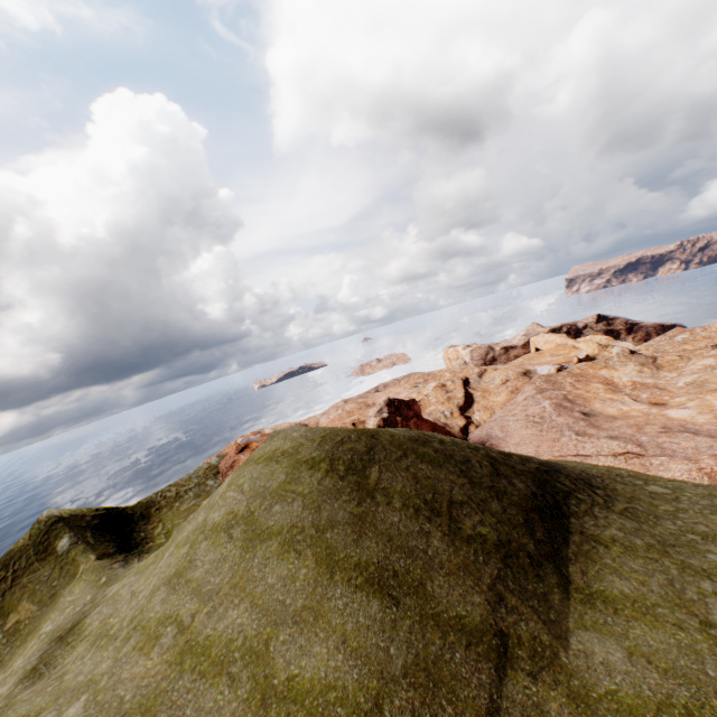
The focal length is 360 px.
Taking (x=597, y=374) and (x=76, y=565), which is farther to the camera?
(x=597, y=374)

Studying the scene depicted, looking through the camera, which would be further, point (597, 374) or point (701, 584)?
point (597, 374)

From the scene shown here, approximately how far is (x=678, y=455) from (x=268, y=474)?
1013 inches

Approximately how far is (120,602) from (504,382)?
49359mm

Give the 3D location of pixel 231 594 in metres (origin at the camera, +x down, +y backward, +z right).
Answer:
(6.98, -10.61, -3.76)

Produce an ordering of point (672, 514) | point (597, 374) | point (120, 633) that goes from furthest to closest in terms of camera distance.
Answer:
1. point (597, 374)
2. point (672, 514)
3. point (120, 633)

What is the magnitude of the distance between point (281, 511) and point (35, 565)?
21555 millimetres

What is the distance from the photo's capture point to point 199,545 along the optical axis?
1319cm

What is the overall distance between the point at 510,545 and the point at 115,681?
11.8m

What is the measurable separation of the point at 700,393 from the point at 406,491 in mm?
35474

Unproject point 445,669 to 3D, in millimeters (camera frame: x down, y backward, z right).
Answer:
(6944, -8008, 1939)

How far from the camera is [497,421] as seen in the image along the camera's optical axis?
42.8 meters

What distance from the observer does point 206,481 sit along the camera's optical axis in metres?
32.6

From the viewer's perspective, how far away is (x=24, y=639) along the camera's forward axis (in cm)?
1898

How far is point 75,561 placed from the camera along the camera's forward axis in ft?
73.4

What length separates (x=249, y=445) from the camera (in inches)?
1374

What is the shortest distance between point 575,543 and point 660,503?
866cm

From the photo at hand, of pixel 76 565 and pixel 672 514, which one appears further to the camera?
pixel 76 565

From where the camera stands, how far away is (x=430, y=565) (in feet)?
34.2

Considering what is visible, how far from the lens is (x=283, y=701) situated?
7723 millimetres

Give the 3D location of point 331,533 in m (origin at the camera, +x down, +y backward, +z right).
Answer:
(5.51, -11.27, -0.86)

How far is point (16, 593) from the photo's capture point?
69.3ft

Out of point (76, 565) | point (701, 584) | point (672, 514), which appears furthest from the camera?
point (76, 565)
